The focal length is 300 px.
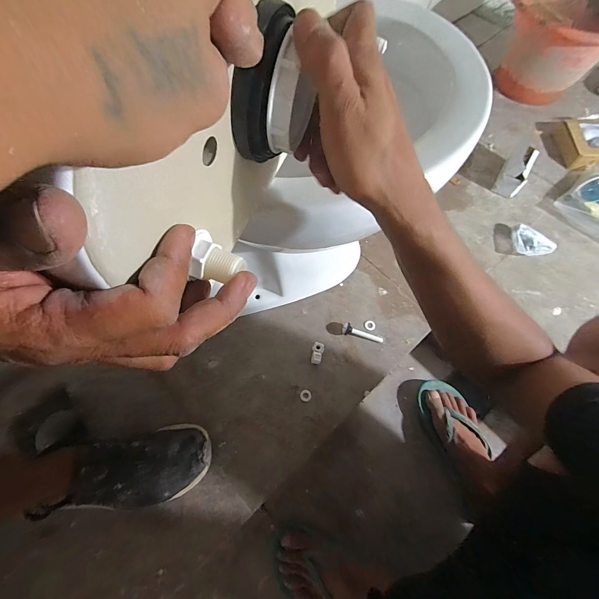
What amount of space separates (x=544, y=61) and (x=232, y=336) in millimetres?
990

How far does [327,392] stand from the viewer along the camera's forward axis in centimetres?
57.7

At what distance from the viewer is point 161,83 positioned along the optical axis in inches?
2.86

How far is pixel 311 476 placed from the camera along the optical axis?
602 millimetres

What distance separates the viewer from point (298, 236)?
344 mm

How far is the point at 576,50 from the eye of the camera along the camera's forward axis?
0.691 meters

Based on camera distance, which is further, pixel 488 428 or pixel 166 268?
pixel 488 428

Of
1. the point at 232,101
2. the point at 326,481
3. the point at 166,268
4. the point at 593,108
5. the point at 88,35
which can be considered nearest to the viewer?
the point at 88,35

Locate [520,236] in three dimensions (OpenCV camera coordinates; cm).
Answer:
(49.0, -13.9, 66.4)

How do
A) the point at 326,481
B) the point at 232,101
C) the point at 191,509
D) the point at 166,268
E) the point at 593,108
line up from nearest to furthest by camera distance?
1. the point at 166,268
2. the point at 232,101
3. the point at 191,509
4. the point at 326,481
5. the point at 593,108

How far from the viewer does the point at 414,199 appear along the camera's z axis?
0.637 feet

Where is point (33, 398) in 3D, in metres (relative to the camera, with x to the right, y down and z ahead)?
(-0.548, 0.204, 0.617)

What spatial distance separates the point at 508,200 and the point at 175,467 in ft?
2.980

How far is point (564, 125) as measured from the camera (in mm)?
756

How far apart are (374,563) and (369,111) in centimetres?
67.0

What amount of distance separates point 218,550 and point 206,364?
33.1cm

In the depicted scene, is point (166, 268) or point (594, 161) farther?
point (594, 161)

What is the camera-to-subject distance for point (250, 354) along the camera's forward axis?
0.607m

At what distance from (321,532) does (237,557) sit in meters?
0.159

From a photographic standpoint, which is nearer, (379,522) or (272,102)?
(272,102)

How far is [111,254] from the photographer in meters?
0.123

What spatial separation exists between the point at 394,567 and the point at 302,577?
0.522 ft

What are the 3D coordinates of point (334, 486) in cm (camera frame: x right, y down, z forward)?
(6.9, 37.1, 59.4)
